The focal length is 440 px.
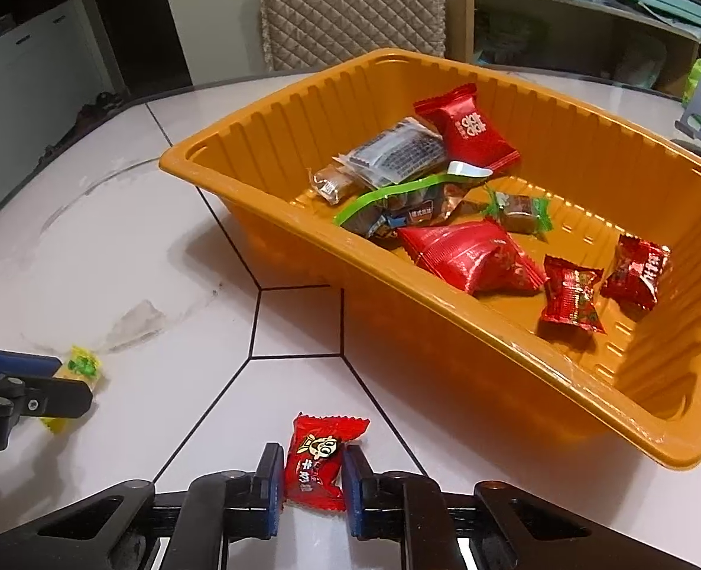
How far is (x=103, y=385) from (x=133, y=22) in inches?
118.12

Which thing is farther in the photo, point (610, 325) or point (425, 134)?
point (425, 134)

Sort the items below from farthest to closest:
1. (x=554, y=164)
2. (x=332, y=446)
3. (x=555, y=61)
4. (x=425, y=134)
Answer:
(x=555, y=61) > (x=425, y=134) > (x=554, y=164) > (x=332, y=446)

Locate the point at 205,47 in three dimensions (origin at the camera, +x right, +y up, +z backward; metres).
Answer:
(-0.418, 0.747, -1.166)

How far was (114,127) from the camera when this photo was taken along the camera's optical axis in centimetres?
43.9

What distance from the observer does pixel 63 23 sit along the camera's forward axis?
6.431 ft

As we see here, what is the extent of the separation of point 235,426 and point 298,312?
0.223ft

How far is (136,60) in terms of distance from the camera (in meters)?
2.471

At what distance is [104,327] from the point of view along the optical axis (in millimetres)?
229

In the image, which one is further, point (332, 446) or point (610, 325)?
point (610, 325)

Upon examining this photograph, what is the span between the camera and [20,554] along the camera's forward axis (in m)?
0.045

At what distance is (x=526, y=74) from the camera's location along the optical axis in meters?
0.450

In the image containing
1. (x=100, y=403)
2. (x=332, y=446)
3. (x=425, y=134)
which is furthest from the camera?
(x=425, y=134)

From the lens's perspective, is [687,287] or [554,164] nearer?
[687,287]

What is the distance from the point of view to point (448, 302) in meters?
0.136

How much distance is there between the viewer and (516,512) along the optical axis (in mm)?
76

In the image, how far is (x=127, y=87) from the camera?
262.0 cm

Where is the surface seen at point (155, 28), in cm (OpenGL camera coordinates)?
(-118.0, 170.1, -229.5)

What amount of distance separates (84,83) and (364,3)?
233.6cm

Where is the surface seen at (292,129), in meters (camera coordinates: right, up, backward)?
(-0.035, 0.100, -0.269)

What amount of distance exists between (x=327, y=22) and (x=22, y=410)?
1.027 m

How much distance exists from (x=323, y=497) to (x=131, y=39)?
3147mm
